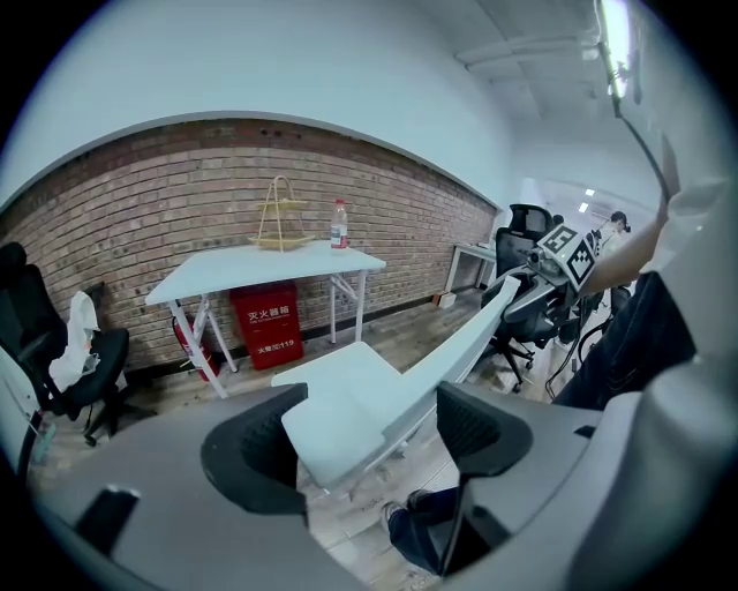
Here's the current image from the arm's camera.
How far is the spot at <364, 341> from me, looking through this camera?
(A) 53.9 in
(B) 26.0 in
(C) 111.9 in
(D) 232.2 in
(A)
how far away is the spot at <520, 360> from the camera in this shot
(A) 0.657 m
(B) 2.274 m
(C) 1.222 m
(C)
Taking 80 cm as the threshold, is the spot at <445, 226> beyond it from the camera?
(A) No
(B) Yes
(B)
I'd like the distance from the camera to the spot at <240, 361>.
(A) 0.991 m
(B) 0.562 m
(A)
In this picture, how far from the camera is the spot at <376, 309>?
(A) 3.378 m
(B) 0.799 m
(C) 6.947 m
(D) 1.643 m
(D)
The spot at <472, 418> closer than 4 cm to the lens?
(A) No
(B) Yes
(A)
